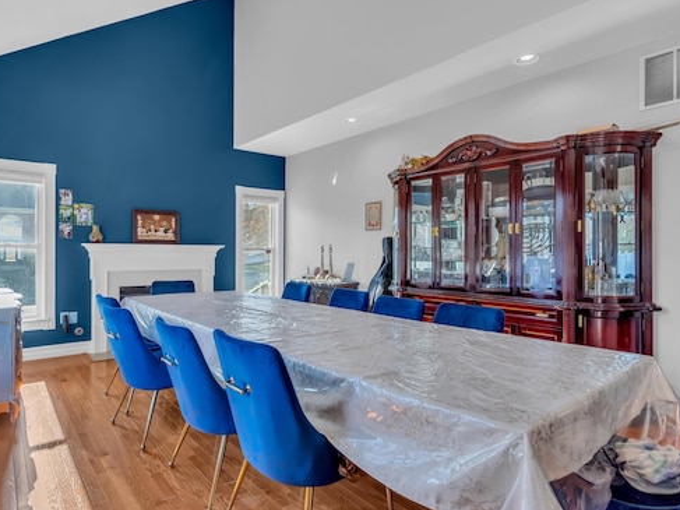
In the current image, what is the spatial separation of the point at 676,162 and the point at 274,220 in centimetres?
473

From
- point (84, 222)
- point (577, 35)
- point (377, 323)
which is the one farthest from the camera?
point (84, 222)

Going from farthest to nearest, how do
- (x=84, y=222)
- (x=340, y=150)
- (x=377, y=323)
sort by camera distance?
(x=340, y=150)
(x=84, y=222)
(x=377, y=323)

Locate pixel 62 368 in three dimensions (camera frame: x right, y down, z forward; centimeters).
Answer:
(-275, 112, 425)

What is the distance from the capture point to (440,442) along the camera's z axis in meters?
1.20

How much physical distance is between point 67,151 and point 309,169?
2916mm

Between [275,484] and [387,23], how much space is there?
3.53 metres

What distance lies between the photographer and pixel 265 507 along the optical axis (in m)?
2.02

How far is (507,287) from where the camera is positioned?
3.53 m

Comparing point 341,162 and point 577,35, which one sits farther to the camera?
point 341,162

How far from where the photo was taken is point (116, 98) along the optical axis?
4.96 metres

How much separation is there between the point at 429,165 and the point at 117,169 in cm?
351

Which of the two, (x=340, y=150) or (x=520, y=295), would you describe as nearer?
(x=520, y=295)

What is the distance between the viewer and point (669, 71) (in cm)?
306

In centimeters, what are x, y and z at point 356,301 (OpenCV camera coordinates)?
(12, 35, 344)

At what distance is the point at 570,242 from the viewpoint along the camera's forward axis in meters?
3.15

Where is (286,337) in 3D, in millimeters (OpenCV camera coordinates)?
(-258, 393, 2116)

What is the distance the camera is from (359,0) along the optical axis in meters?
4.06

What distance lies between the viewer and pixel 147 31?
16.9ft

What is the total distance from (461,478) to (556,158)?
8.98 ft

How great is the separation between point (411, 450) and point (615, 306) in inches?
94.6

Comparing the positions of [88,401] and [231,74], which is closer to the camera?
[88,401]

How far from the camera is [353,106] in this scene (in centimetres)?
434
